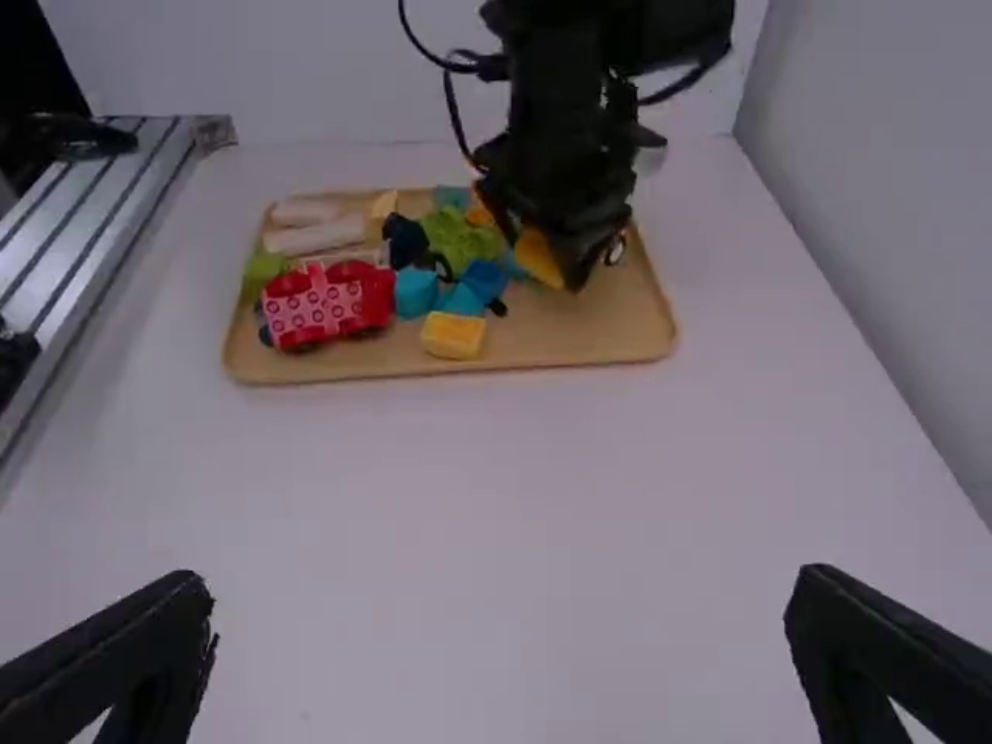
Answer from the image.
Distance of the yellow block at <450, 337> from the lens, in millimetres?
489 mm
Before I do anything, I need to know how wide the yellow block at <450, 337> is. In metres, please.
0.048 m
